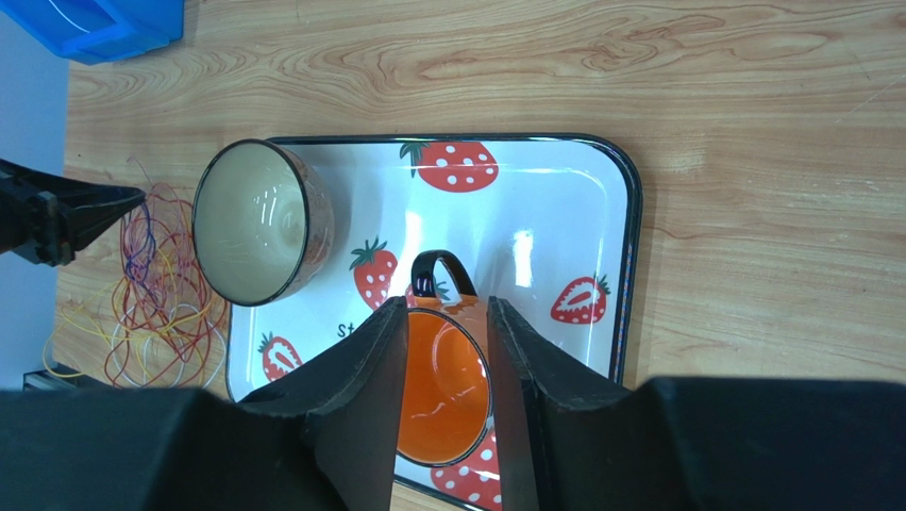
camera frame (x right, y down, z forward): where is the orange mug relative to the fingertip point, in m?
(-0.001, 0.093, 0.157)
